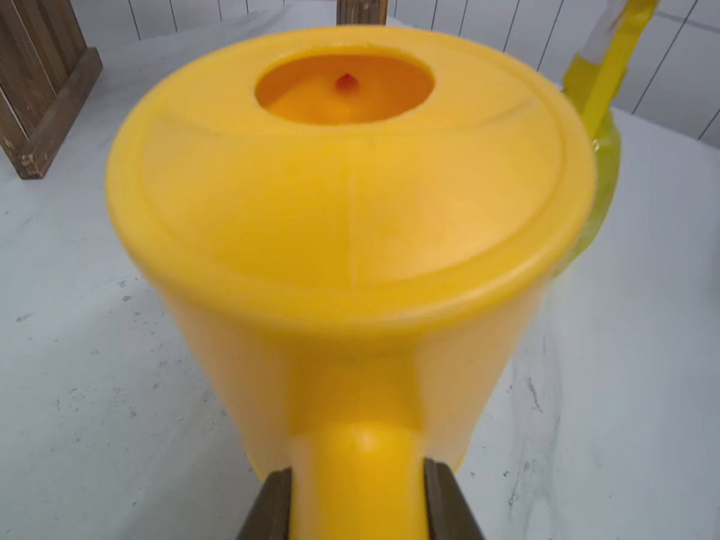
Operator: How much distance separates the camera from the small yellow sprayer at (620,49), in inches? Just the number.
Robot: 7.5
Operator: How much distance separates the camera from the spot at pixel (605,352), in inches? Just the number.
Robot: 10.6
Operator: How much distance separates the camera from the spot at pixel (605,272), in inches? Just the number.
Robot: 12.3
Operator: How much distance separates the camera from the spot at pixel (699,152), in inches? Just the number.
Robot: 17.3
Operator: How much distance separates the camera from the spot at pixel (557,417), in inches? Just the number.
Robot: 9.3
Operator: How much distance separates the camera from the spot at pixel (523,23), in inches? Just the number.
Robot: 22.3
